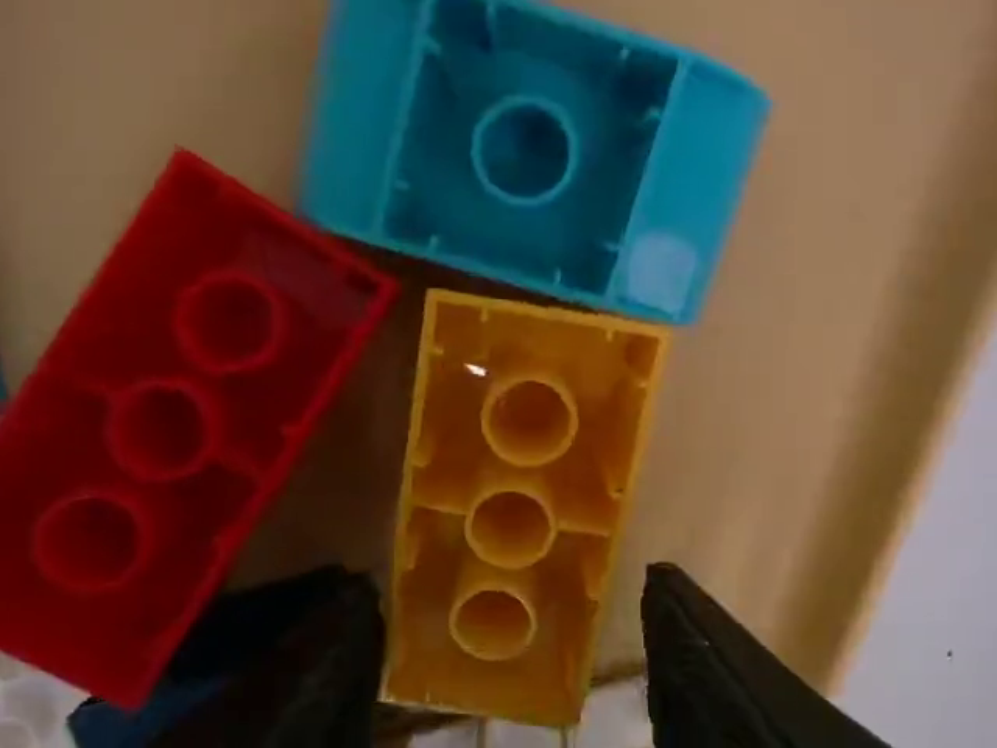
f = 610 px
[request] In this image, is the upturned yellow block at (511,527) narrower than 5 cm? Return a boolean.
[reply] True
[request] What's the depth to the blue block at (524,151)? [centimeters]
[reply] About 8 cm.
